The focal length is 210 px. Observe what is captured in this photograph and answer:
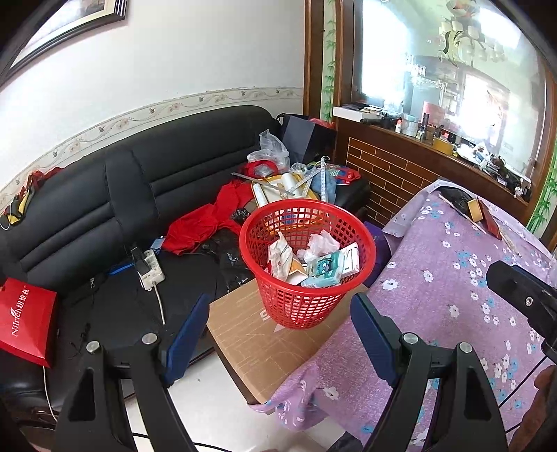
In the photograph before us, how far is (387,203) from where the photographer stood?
1067 millimetres

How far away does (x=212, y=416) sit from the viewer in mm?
620

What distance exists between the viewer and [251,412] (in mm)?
648

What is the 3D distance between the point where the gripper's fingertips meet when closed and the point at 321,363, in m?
0.141

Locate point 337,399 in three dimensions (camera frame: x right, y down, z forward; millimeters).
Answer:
(65, 175, 178)

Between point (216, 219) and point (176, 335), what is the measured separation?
0.881 m

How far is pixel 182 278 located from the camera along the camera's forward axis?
689mm

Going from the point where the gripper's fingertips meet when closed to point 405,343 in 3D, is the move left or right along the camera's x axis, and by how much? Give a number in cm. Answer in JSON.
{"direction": "right", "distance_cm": 5.0}

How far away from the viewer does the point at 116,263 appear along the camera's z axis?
75.5 cm

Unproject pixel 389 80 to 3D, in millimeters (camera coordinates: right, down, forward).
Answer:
(658, -935, 867)

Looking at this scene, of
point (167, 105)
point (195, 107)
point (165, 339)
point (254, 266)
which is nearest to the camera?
point (165, 339)

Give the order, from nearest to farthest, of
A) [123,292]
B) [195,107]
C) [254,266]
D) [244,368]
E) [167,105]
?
1. [254,266]
2. [244,368]
3. [123,292]
4. [167,105]
5. [195,107]

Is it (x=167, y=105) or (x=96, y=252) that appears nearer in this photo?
(x=96, y=252)

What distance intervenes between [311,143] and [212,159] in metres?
0.536

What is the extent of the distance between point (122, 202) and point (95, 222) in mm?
157

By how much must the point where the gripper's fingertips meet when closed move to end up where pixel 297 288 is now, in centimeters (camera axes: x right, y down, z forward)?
(2.3, 2.3, 11.6)

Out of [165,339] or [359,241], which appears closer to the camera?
[165,339]

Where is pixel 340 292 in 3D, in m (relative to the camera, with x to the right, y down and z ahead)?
(0.076, 0.064, 0.243)

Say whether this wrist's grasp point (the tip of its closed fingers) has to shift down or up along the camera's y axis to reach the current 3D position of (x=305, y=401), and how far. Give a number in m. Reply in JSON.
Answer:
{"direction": "down", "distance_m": 0.176}

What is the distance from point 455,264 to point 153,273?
2.852 feet

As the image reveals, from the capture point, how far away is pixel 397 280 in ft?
0.944

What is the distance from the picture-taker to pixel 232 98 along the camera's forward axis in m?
1.108

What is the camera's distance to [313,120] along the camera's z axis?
3.698 feet

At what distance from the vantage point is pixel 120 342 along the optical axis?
0.499m

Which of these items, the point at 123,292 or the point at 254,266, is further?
the point at 123,292

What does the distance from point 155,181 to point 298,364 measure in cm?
90.5

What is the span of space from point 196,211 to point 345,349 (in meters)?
0.903
